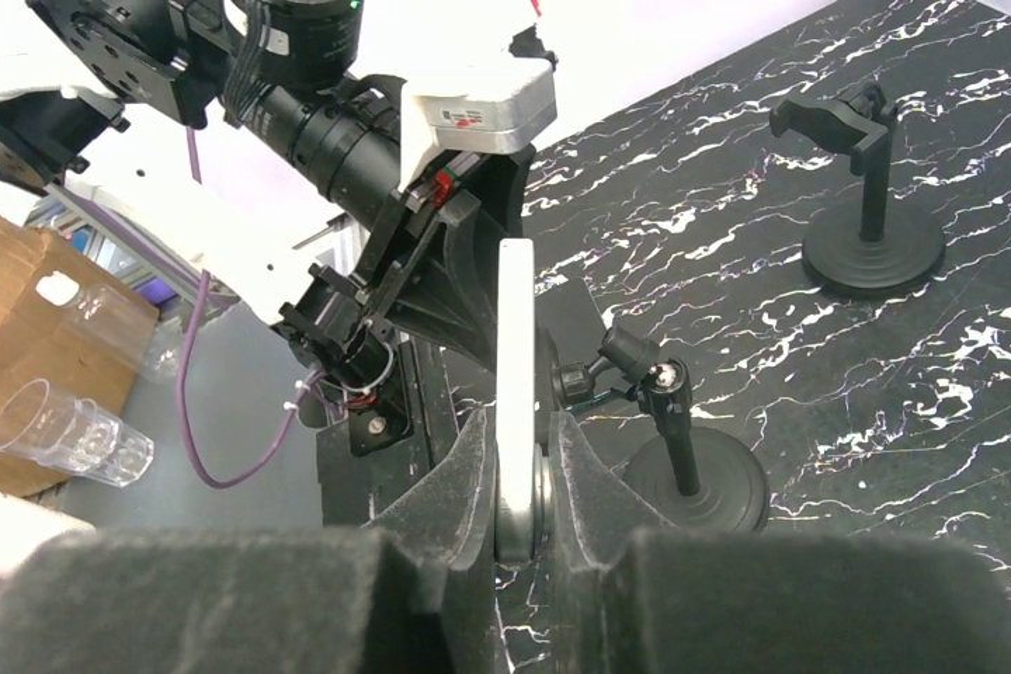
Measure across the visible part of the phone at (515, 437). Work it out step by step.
Real size ≈ 6.6 cm
Endpoints: (515, 239), (515, 562)
Apparent size = 562 − 239 = 323 px
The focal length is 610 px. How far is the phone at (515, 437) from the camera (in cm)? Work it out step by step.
Distance from the camera = focal length × real size ÷ apparent size = 610 × 6.6 ÷ 323 = 12.5 cm
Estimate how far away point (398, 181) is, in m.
0.291
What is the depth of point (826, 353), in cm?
50.0
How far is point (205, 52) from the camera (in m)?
0.283
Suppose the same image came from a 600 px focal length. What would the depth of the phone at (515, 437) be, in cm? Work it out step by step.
Distance from the camera = focal length × real size ÷ apparent size = 600 × 6.6 ÷ 323 = 12.3 cm
